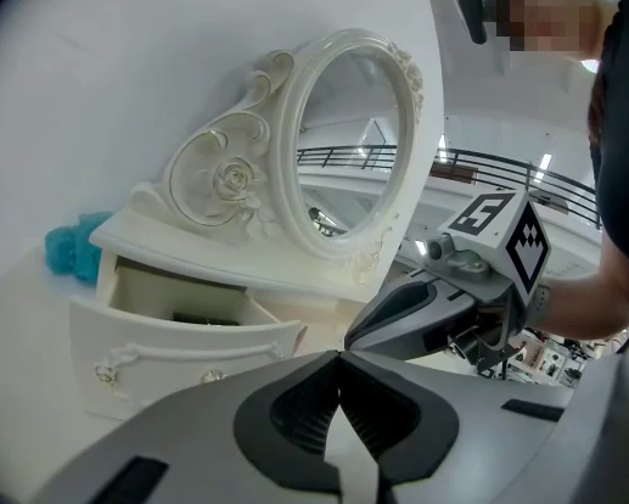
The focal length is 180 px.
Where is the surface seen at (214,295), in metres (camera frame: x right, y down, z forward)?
(-0.116, 0.048, 0.199)

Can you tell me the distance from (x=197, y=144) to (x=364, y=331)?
0.965 ft

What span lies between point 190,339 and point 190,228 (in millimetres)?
206

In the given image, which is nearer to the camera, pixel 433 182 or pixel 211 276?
pixel 211 276

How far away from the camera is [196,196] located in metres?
0.237

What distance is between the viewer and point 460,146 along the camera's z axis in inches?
126.45

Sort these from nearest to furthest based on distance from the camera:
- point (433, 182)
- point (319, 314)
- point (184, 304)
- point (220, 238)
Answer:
point (184, 304)
point (220, 238)
point (319, 314)
point (433, 182)

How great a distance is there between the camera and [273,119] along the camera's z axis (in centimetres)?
26.1

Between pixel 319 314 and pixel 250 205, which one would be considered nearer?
pixel 250 205

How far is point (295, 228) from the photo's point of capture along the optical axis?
359 millimetres

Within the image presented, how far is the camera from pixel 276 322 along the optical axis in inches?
6.73

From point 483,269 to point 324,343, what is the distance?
279 mm

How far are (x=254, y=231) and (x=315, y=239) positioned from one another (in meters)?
0.136

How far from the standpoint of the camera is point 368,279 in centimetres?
64.7

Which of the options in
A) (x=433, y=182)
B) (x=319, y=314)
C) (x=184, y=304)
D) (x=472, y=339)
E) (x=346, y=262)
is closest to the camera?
(x=472, y=339)

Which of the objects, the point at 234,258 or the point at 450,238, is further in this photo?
the point at 234,258

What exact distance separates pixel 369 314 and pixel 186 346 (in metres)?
0.135

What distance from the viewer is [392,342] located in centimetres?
11.2

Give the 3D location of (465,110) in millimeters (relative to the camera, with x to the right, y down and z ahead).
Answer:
(3307, -3344, 2811)

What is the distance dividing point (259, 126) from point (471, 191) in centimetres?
300.6

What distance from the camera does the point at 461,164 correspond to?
8.032 ft

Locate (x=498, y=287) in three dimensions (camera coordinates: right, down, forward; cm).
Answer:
(12.5, 2.3, 8.9)

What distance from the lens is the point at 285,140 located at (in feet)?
0.922
